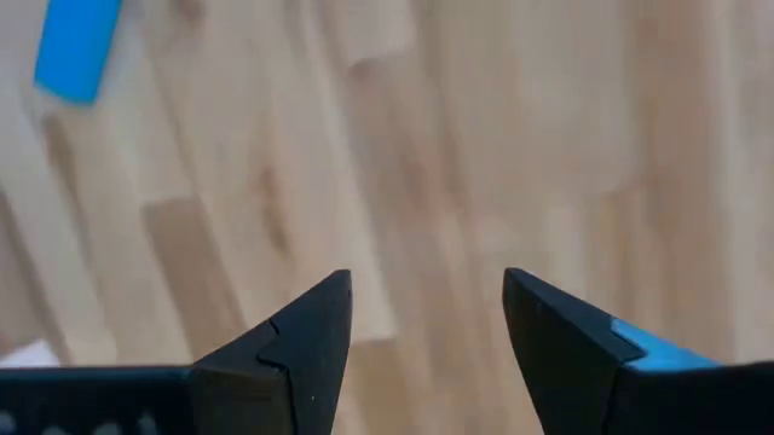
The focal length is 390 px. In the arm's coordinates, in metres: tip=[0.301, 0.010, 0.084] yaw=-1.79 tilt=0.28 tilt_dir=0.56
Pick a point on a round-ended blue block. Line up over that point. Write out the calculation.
Round-ended blue block: pixel (79, 25)
Where the gripper would land: (449, 226)
Gap right in the picture: about -0.185 m
Gap up in the picture: about 0.099 m
Picture right, in the arm's axes = (cos(yaw), sin(yaw)) = (cos(-1.79), sin(-1.79)) = (-0.217, -0.976)
Picture up, in the arm's axes = (-sin(yaw), cos(yaw)) = (0.976, -0.217)
Move = gap right * picture right + gap up * picture up = -0.185 * (-0.217, -0.976) + 0.099 * (0.976, -0.217) = (0.137, 0.159) m
Goal = tip + move = (0.301, 0.010) + (0.137, 0.159) = (0.438, 0.169) m
Distance to move = sqrt(0.137^2 + 0.159^2) = 0.210 m
Lined up already (within 0.02 m)? 0.210 >= 0.02, so no
